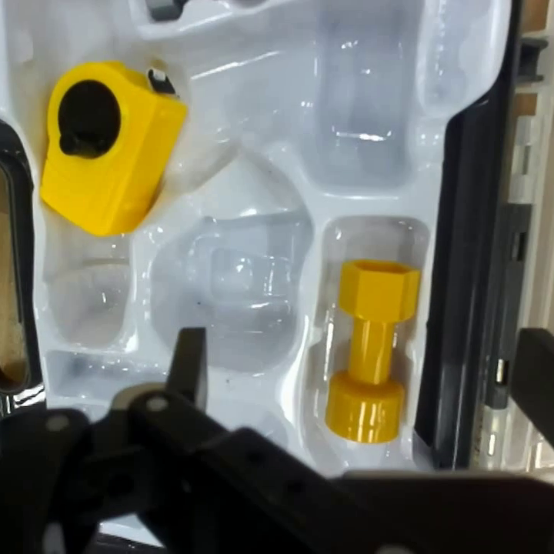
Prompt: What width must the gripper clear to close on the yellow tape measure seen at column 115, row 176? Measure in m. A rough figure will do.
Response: about 0.05 meters

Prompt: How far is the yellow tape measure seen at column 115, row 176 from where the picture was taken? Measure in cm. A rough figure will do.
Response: about 21 centimeters

